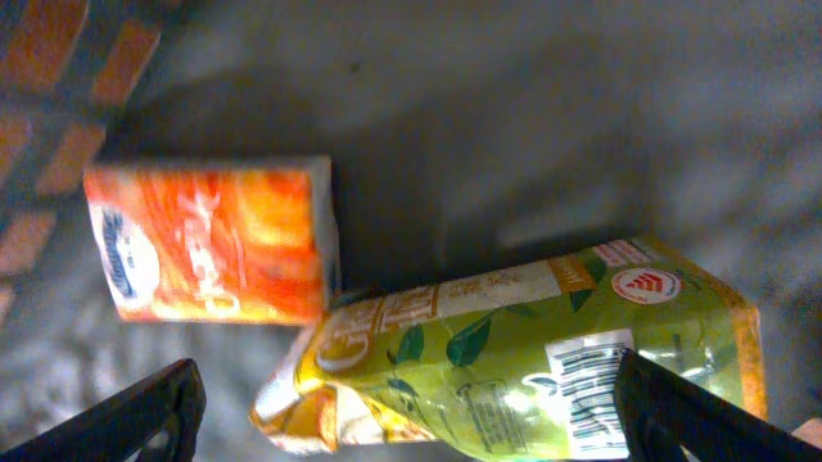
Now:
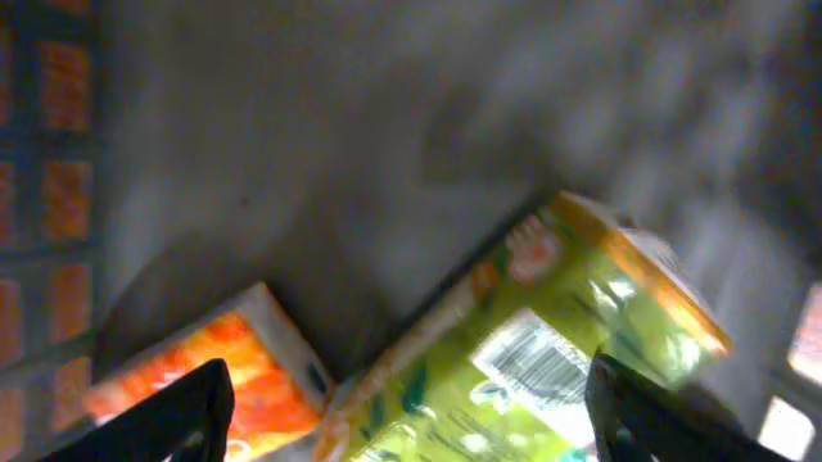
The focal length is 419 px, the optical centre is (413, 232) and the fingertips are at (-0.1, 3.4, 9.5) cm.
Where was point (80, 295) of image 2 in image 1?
[136, 67]
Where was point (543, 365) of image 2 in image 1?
[604, 385]
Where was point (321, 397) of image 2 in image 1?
[331, 294]
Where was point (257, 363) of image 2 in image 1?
[297, 234]
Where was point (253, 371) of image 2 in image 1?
[288, 239]
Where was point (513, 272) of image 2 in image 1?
[613, 285]
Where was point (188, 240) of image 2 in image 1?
[273, 73]
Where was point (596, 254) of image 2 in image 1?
[722, 315]
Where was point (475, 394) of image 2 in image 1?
[528, 380]
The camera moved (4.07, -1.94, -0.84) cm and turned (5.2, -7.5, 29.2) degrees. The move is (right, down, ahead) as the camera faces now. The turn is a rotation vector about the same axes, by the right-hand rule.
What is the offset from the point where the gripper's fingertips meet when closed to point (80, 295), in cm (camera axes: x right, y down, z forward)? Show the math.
Match in image 1: (136, 67)
Lens distortion: small
Without the rotation = (136, 67) rotated by (-5.2, 7.5, -29.2) degrees = (180, 246)
Parallax in x = 180 - 80 = 100 px
Pixels from centre = 180 - 413 = -233 px
Depth = (focal length * move right - pixels from centre * move ahead) / parallax = (419 * 4.07 - (-233) * (-0.84)) / 100 = (1705.33 - 195.72) / 100 = 1509.61 / 100 = 15.1 cm
Right of the camera ~ -12.2 cm
Down from the camera ~ 2.3 cm
Offset = (right, down, depth) - fingertips = (-12.2, 2.3, 15.1) - (-0.1, 3.4, 9.5) = (-12.1, -1.1, 5.6) cm
Between the fingers? no
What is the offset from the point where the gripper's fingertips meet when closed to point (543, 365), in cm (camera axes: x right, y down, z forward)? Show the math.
Match in image 1: (604, 385)
Lens distortion: small
Without the rotation = (604, 385) rotated by (-5.2, 7.5, -29.2) degrees = (748, 301)
Parallax in x = 748 - 543 = 205 px
Pixels from centre = 748 - 413 = 335 px
Depth = (focal length * move right - pixels from centre * move ahead) / parallax = (419 * 4.07 - 335 * (-0.84)) / 205 = (1705.33 - (-281.4)) / 205 = 1986.73 / 205 = 9.7 cm
Right of the camera = (x - centre x) * depth / focal length = (543 - 413) * 9.7 / 419 = 3.0 cm
Down from the camera = (y - centre y) * depth / focal length = (365 - 232) * 9.7 / 419 = 3.1 cm
Offset = (right, down, depth) - fingertips = (3.0, 3.1, 9.7) - (-0.1, 3.4, 9.5) = (3.1, -0.3, 0.2) cm
Between the fingers? maybe
